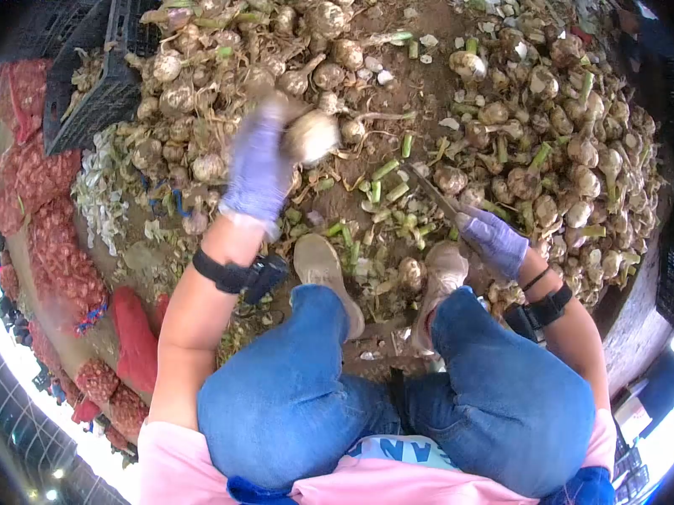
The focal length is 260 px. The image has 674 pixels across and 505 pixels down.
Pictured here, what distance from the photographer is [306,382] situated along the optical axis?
7.73 inches

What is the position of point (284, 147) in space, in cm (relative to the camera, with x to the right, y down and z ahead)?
(-5.6, -11.1, 25.2)

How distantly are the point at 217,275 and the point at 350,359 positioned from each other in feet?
1.608

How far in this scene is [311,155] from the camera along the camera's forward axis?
0.261 meters

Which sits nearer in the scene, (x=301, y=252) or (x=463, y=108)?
(x=463, y=108)

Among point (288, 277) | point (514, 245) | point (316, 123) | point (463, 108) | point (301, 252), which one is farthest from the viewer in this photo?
point (288, 277)

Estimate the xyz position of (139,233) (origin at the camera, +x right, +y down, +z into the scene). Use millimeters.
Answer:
(-631, -58, 643)

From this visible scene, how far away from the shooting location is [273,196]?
0.252 m

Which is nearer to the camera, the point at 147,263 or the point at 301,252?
the point at 301,252

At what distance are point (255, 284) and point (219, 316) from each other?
59 mm

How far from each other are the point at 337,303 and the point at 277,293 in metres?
0.232

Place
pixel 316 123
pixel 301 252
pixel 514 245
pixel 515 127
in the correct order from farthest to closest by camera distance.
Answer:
1. pixel 301 252
2. pixel 515 127
3. pixel 514 245
4. pixel 316 123

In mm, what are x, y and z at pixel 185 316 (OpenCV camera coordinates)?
(-160, 68, 232)

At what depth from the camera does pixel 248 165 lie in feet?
0.706

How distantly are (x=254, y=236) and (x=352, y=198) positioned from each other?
281mm

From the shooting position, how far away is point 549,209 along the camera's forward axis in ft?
1.054

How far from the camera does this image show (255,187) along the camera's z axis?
0.226 m

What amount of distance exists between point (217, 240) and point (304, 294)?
0.195 m

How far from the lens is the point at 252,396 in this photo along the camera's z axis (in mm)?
160

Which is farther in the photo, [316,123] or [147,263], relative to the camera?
[147,263]

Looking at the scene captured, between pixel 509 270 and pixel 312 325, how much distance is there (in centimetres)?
27.5

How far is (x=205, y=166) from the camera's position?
0.389 m

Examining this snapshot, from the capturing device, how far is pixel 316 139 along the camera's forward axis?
25.1 centimetres
